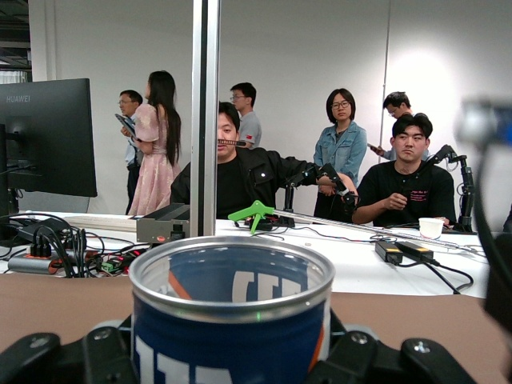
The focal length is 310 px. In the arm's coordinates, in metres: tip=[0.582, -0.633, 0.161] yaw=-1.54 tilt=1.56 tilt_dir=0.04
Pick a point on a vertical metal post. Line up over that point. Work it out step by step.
Vertical metal post: at (200, 128)
Going straight down, the gripper lands: below the picture
Error right in the picture ≈ -0.095 m
Error up in the picture ≈ 0.376 m
Picture right, in the arm's axes = (cos(yaw), sin(yaw)) = (cos(-1.54), sin(-1.54)) = (0.031, -1.000)
Picture up, in the arm's axes = (-sin(yaw), cos(yaw)) = (1.000, 0.031)
Move = error right × picture right + error up × picture up = -0.095 × (0.031, -1.000) + 0.376 × (1.000, 0.031) = (0.373, 0.107) m
Goal = tip + move = (0.582, -0.633) + (0.373, 0.107) = (0.955, -0.526) m
Length of the move = √(0.373² + 0.107²) = 0.388 m
Lined up already (within 0.02 m)? 0.388 ≥ 0.02, so no
